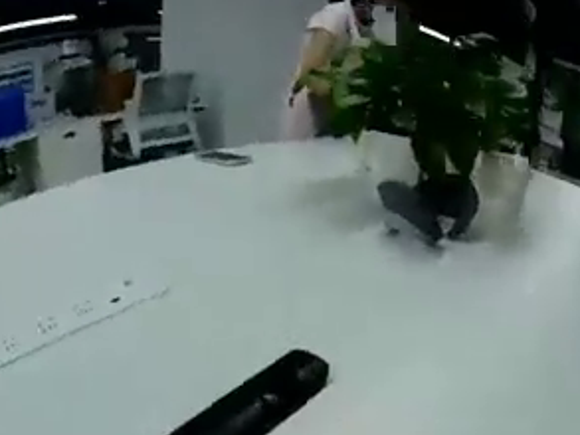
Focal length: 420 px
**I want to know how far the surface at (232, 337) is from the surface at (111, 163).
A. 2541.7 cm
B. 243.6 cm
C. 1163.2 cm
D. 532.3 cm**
B

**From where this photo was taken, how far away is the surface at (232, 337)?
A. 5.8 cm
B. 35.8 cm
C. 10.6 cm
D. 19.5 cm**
B

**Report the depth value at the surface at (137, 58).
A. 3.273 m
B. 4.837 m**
B

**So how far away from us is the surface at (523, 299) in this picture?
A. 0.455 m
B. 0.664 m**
A

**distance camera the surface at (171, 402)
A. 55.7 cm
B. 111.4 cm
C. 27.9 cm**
C

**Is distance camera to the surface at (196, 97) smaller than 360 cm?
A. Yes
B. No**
A

